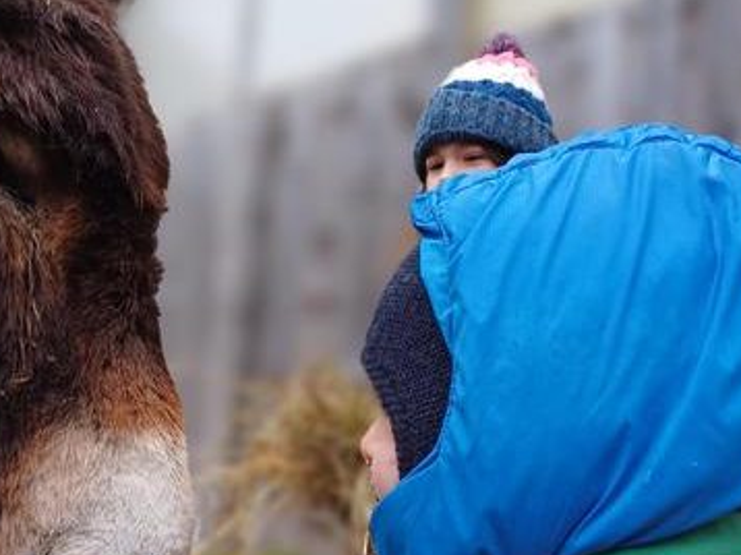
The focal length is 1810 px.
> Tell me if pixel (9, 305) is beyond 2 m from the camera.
no
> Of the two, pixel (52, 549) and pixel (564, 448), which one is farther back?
pixel (52, 549)
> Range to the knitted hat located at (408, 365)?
1.22 m
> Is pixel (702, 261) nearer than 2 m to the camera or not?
yes
